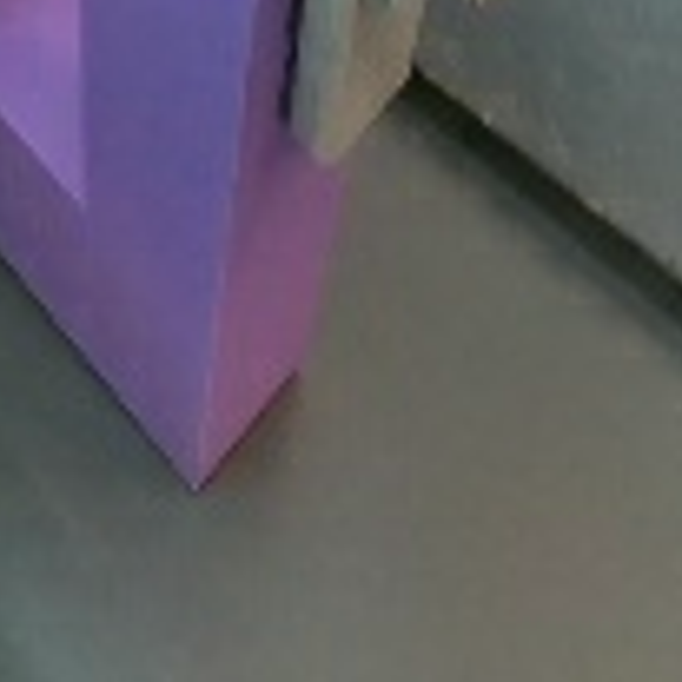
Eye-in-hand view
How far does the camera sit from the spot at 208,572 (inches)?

It's about 7 in away.

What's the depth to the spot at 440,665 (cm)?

It's 18 cm away.

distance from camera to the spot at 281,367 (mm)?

200 mm.

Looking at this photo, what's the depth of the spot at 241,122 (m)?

Maybe 0.14 m.

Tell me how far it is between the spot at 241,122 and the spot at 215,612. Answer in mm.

Roughly 70 mm in a straight line.

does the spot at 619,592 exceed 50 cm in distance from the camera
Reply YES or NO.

NO.

